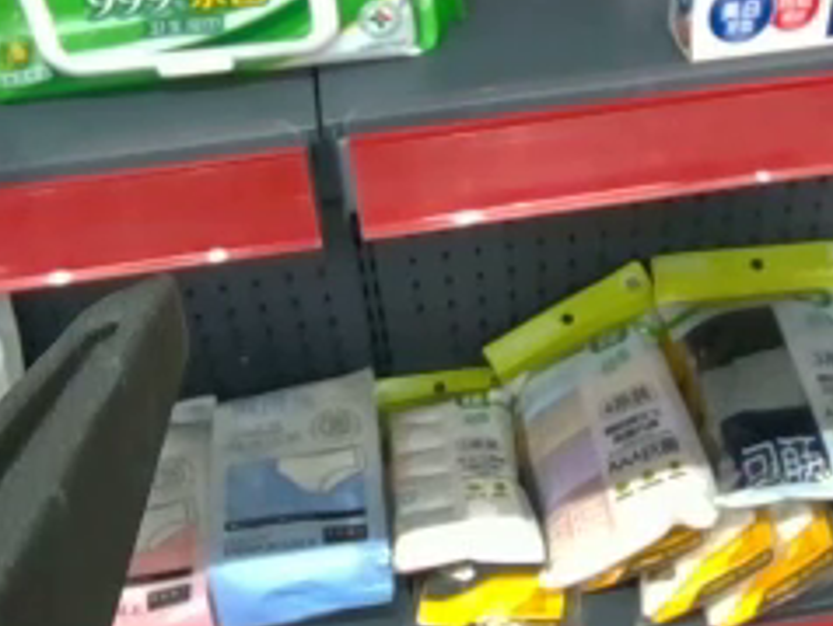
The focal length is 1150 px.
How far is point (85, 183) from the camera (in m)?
0.428
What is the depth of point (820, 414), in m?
0.722
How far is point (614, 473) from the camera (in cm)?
74.2
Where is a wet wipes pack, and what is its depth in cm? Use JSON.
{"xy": [302, 533], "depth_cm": 74.8}
